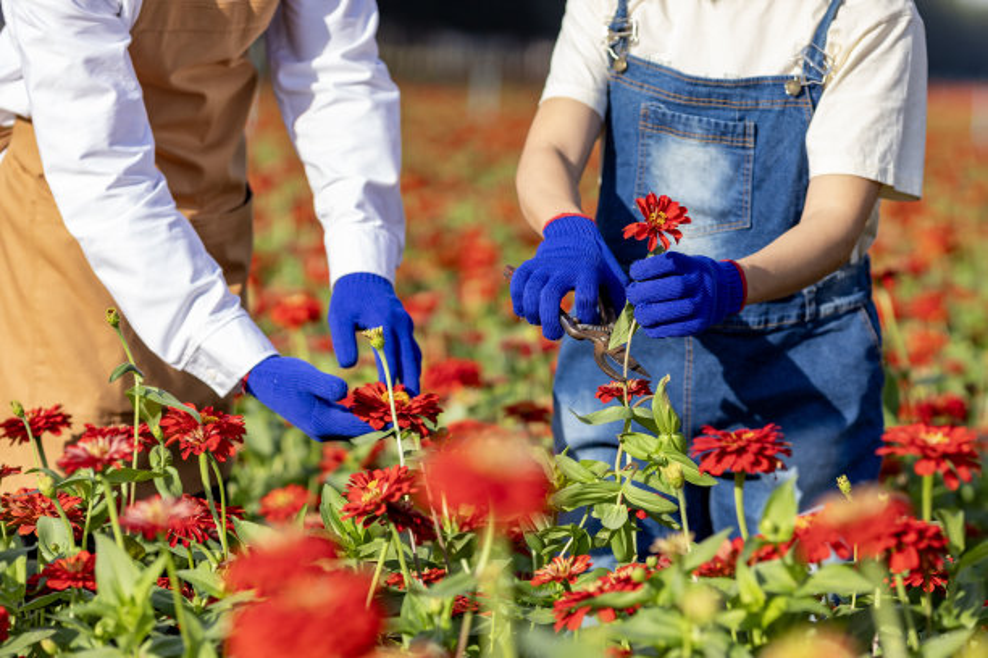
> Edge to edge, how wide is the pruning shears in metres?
0.06 m.
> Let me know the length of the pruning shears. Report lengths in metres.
0.21 m.
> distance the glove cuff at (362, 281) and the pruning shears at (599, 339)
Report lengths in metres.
0.40 m.
